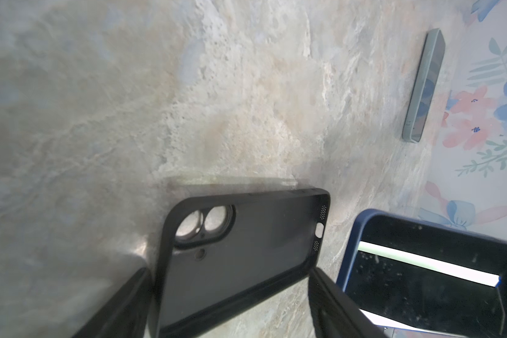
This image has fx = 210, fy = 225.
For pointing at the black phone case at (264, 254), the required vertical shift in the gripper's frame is down.
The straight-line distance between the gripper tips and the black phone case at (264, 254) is 2.3 in.
